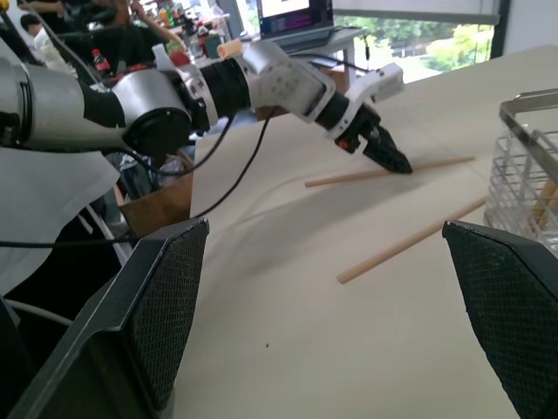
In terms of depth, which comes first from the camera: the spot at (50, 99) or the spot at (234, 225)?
The spot at (50, 99) is closer to the camera.
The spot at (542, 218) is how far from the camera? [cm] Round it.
It's roughly 25 cm from the lens.
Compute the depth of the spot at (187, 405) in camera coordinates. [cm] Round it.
27 cm.
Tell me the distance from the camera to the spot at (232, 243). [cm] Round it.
Close to 42 cm.
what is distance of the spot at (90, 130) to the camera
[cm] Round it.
The spot at (90, 130) sits about 30 cm away.
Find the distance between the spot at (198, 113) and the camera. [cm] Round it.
Estimated at 35 cm.
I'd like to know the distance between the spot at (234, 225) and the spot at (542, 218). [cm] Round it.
That's roughly 32 cm.
